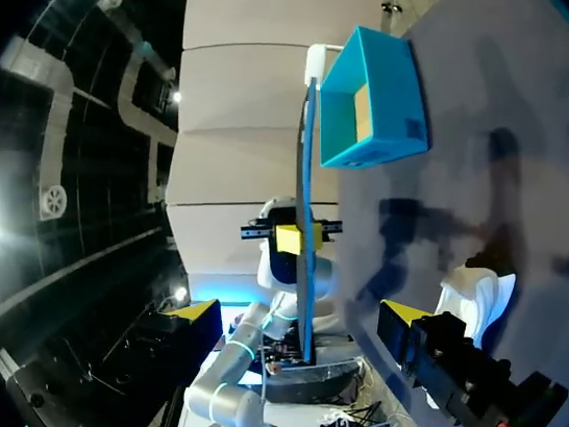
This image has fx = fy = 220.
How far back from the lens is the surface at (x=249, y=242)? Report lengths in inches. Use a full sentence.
From the viewpoint of this photo, the surface at (x=249, y=242) is 73.1 in away.
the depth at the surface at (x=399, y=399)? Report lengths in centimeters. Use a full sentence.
The range from the camera to the surface at (x=399, y=399) is 36.7 cm.
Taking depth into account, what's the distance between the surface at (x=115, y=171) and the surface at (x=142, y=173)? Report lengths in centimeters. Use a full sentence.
As the crow flies, the surface at (x=115, y=171) to the surface at (x=142, y=173) is 94.9 cm.
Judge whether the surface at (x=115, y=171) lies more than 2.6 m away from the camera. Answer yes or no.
Yes
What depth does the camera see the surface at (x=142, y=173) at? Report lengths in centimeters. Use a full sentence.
The z-distance from the camera to the surface at (x=142, y=173) is 446.0 cm.
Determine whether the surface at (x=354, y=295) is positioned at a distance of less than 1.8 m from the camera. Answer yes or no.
Yes
